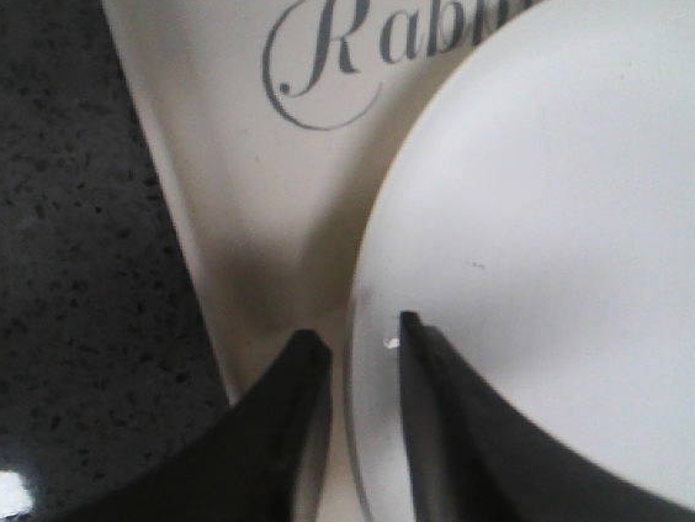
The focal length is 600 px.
Point (360, 116) lies at roughly fourteen centimetres from the camera.
The estimated depth of point (420, 37) from the camera is fifteen centimetres.
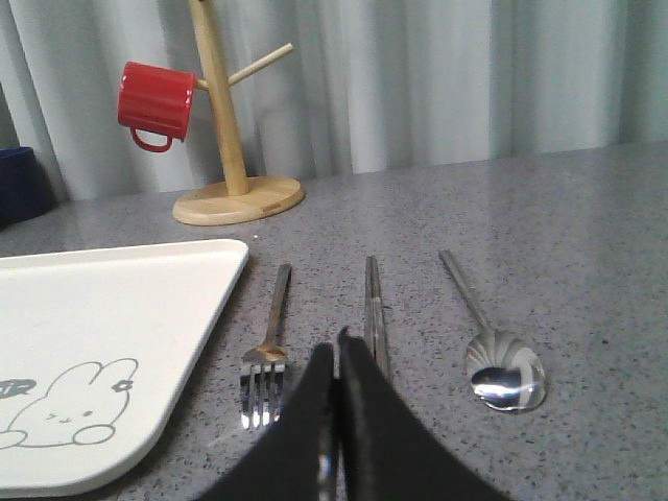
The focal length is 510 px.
Point (119, 302) lies at roughly thirty-nine centimetres from the camera.
The estimated depth of point (247, 460) from the camera is seven centimetres.
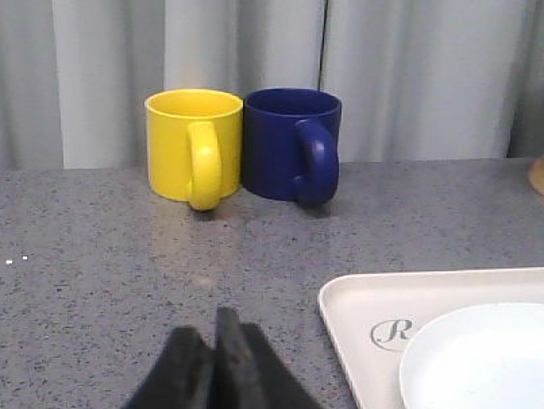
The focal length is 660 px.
Point (504, 69) lies at roughly sixty-eight centimetres from the camera.
The estimated depth of point (255, 377) from the camera is ten centimetres.
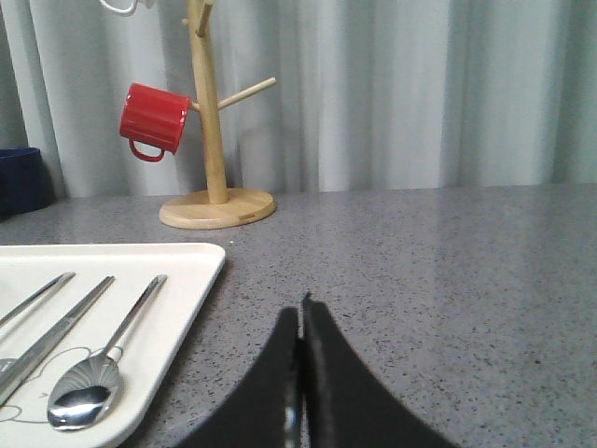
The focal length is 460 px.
Point (215, 67) lies at roughly sixty-four centimetres from the camera.
The estimated depth of point (485, 422) from the camera is twenty-four centimetres.
